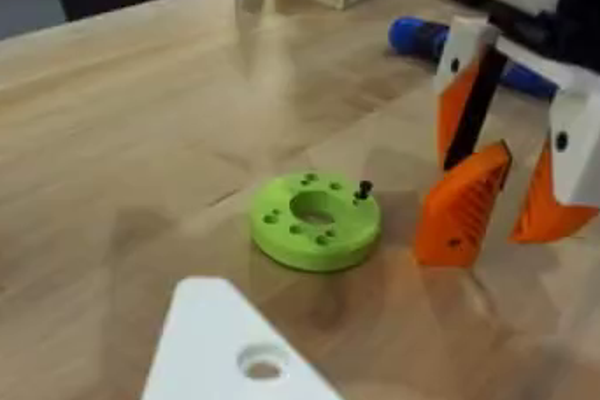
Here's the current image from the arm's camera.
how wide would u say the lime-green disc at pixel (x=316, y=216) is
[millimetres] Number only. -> 84
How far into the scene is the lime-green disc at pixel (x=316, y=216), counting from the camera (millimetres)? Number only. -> 448
